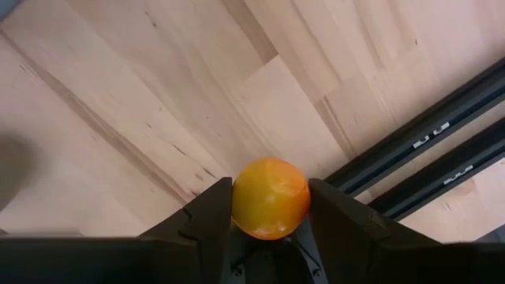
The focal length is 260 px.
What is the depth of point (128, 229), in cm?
23.5
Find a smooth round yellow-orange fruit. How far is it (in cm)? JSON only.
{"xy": [271, 204], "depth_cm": 9.3}
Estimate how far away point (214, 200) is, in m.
0.080
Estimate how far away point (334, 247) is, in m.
0.080
